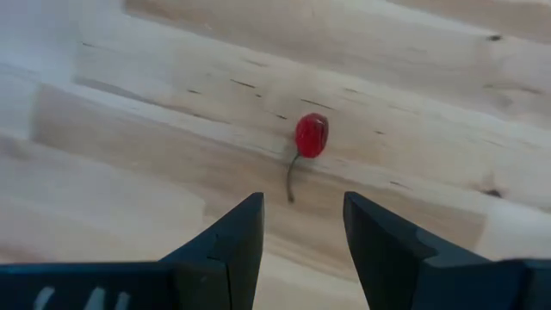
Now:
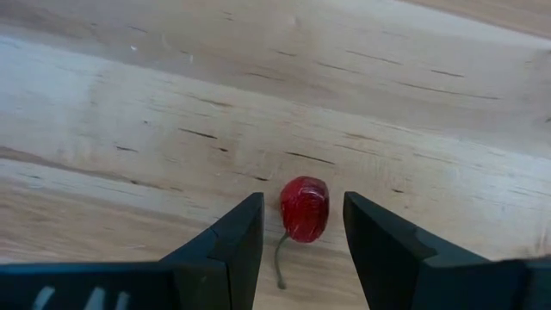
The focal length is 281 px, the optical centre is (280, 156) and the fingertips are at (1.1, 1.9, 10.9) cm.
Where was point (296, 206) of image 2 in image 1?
[306, 132]
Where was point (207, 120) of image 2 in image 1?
[249, 75]
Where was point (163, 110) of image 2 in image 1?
[221, 67]
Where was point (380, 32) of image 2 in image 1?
[368, 20]
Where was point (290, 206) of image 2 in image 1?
[302, 133]
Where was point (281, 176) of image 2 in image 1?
[296, 115]
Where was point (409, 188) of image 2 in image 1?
[388, 131]
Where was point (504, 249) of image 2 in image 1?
[459, 183]
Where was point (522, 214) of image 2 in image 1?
[472, 156]
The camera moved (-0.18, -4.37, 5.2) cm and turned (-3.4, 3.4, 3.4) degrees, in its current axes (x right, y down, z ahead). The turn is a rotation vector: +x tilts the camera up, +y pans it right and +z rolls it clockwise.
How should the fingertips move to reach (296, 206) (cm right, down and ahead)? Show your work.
Match in image 1: (306, 132)
Lens distortion: small
Without the rotation = (306, 132) rotated by (3.4, -3.4, -3.4) degrees = (287, 114)
Shift in y = 114 − 206 = -92 px
Pixels from centre = 114 − 156 = -42 px
Depth = (focal length × move down − pixels from centre × move ahead) / shift = (281 × (-4.37) − (-42) × 5.2) / (-92) = (-1227.97 − (-218.4)) / (-92) = -1009.57 / (-92) = 11.0 cm
Right of the camera = (x − centre x) × depth / focal length = (296 − 280) × 11.0 / 281 = 0.6 cm
Down from the camera = (y − centre y) × depth / focal length = (206 − 156) × 11.0 / 281 = 2.0 cm
From the fingertips = (right, down, depth) − fingertips = (0.6, 2.0, 11.0) − (1.1, 1.9, 10.9) = (-0.5, 0.1, 0.1) cm
Between the fingers? yes
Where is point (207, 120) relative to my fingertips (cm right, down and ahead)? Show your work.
Match in image 1: (249, 75)
Lens distortion: small
Without the rotation = (249, 75) rotated by (3.4, -3.4, -3.4) degrees = (226, 58)
Shift in y = 58 − 120 = -62 px
Pixels from centre = 58 − 156 = -98 px
Depth = (focal length × move down − pixels from centre × move ahead) / shift = (281 × (-4.37) − (-98) × 5.2) / (-62) = (-1227.97 − (-509.6)) / (-62) = -718.37 / (-62) = 11.6 cm
Right of the camera = (x − centre x) × depth / focal length = (207 − 280) × 11.6 / 281 = -3.0 cm
Down from the camera = (y − centre y) × depth / focal length = (120 − 156) × 11.6 / 281 = -1.5 cm
From the fingertips = (right, down, depth) − fingertips = (-3.0, -1.5, 11.6) − (1.1, 1.9, 10.9) = (-4.1, -3.4, 0.7) cm
Between the fingers? no
